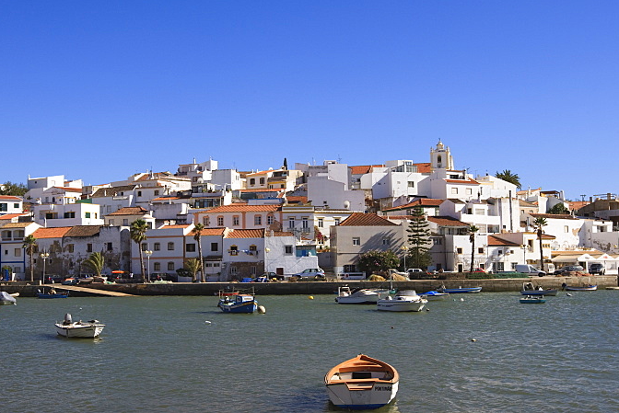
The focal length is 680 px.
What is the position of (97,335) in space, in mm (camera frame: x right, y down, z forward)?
(-11070, 6735, 35313)

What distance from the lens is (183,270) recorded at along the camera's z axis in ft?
240

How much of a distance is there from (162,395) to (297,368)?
579cm

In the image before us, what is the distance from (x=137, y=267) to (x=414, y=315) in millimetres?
39951

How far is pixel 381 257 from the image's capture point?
7236cm

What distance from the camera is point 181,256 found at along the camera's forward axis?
74293 mm

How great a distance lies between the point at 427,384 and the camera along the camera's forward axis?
73.6ft

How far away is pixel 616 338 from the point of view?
34203 millimetres

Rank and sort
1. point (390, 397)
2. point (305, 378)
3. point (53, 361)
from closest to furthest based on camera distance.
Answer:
point (390, 397)
point (305, 378)
point (53, 361)

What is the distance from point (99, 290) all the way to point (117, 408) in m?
51.2

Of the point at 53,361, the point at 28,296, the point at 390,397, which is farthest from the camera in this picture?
the point at 28,296

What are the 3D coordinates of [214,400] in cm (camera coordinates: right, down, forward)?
(-283, 577, 2015)

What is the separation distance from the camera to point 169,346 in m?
32.0

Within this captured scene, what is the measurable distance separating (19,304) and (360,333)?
3779 centimetres

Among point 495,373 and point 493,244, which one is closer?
point 495,373

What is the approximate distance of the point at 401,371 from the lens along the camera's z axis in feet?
81.1

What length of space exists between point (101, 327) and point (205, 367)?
11.5 metres

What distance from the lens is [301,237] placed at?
249 ft

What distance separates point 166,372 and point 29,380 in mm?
4734

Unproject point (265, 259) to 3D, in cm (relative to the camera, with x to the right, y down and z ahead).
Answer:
(-461, 564, 7157)

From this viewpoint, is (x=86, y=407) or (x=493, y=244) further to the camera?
(x=493, y=244)

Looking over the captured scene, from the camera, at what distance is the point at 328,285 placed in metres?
66.6

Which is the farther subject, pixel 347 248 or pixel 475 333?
pixel 347 248
